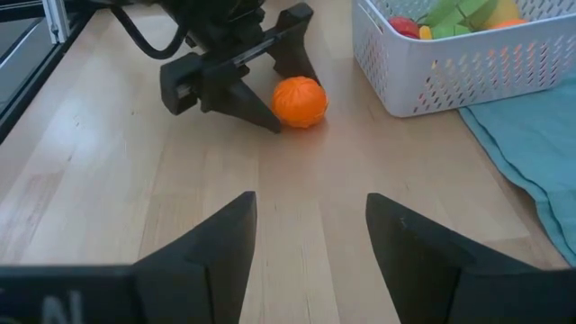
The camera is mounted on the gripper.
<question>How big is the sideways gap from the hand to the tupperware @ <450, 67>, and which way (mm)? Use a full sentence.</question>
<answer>The side offset from the fingertips to the tupperware @ <450, 67> works out to 118 mm right.</answer>
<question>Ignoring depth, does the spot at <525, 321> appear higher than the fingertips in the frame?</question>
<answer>No.</answer>
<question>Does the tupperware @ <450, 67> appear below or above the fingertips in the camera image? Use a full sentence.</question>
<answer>In the camera image, the tupperware @ <450, 67> is above the fingertips.</answer>
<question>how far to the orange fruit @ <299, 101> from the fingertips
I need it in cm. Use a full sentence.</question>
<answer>From the end effector fingertips to the orange fruit @ <299, 101> it is 16.9 cm.</answer>
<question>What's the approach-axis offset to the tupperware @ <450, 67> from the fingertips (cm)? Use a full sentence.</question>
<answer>Along where the gripper points, the separation between its tips and the tupperware @ <450, 67> is 14.5 cm.</answer>
